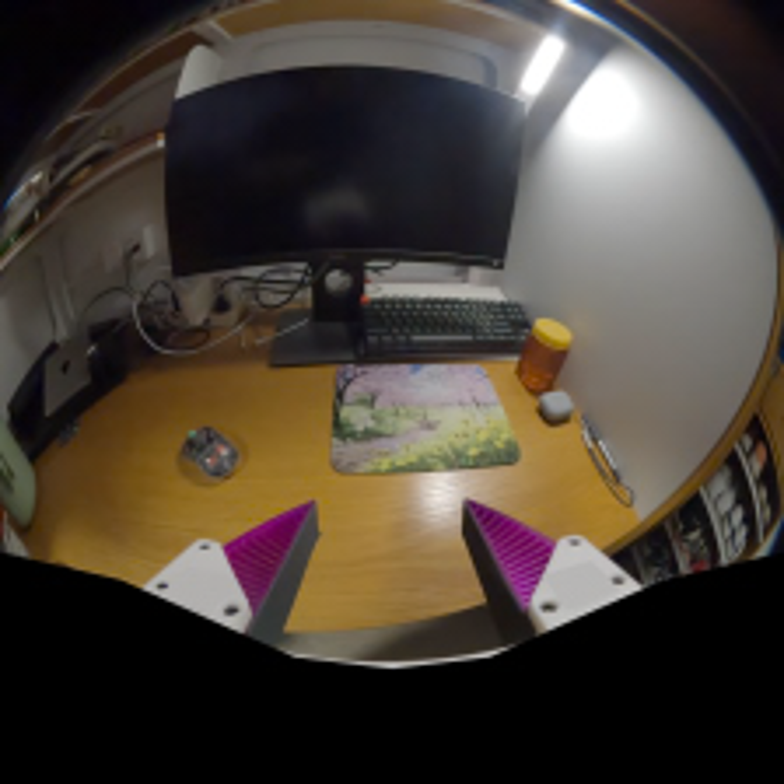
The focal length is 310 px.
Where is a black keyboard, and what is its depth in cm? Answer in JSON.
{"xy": [442, 323], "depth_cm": 55.0}
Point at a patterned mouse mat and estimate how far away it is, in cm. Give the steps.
Position in the image: (425, 418)
Endpoints: (334, 420), (509, 420)
Span in pixels = 509 − 334 = 175 px
Actual span ≈ 27.0 cm
Distance = focal length × actual span ÷ span in pixels = 310 × 27.0 ÷ 175 = 47.8 cm
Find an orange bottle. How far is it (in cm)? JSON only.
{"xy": [544, 351], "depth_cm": 47.4}
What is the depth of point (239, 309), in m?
0.618
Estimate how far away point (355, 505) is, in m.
0.342
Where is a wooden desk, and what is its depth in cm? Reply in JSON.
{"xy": [211, 526], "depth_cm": 29.0}
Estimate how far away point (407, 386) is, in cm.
49.9
